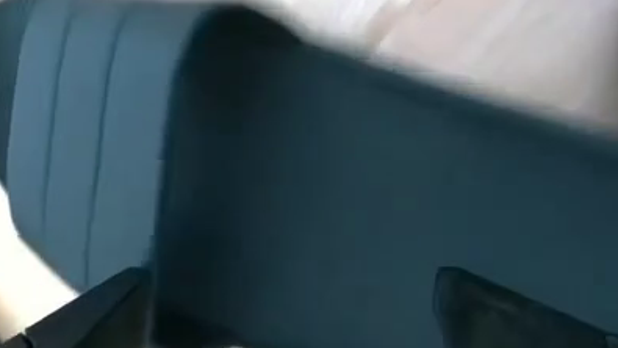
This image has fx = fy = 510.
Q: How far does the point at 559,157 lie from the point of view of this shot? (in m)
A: about 0.125 m
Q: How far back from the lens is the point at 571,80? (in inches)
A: about 5.4 in
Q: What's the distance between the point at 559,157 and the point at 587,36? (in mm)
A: about 33 mm
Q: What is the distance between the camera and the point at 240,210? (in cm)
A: about 14.4 cm
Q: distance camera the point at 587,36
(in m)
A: about 0.135 m
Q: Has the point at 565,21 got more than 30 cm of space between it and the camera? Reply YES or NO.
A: NO
